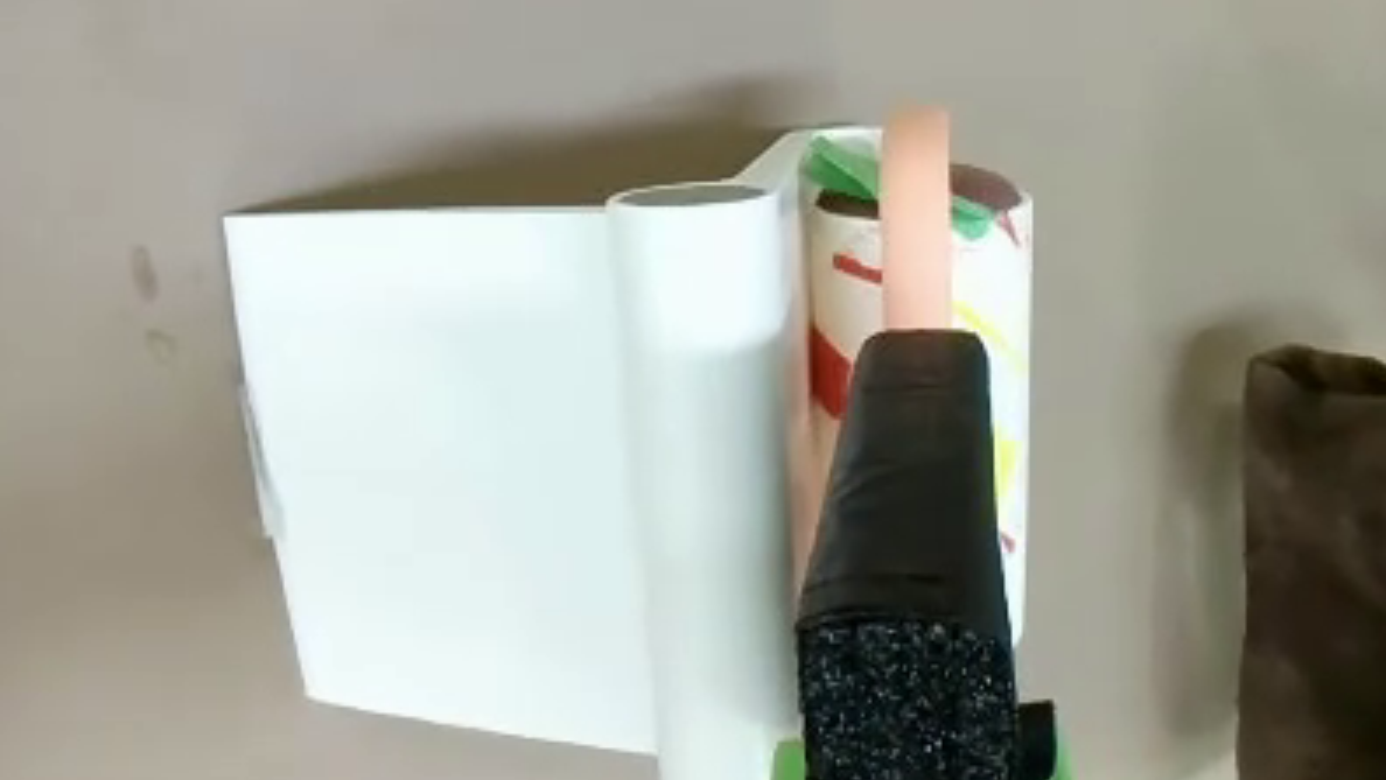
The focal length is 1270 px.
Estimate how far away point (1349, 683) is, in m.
0.351
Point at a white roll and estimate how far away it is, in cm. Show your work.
Pixel: (708, 253)
Opposite edges: (634, 514), (788, 502)
Apparent size = sqrt((788 - 634)^2 + (514 - 502)^2) = 154 px
Real size: about 2.4 cm
Distance = focal length * real size / apparent size = 1270 * 2.4 / 154 = 19.8 cm
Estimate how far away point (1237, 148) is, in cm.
36.4
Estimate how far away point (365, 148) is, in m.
0.235
